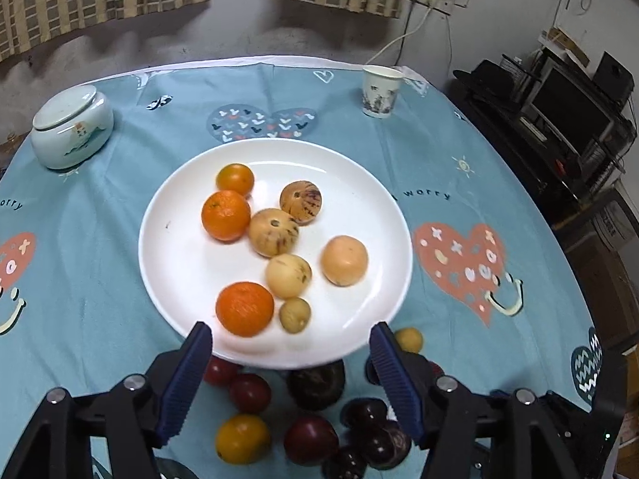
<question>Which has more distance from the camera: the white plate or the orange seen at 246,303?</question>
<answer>The white plate</answer>
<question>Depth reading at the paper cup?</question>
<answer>15.2 inches</answer>
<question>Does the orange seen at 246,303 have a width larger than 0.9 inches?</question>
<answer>Yes</answer>
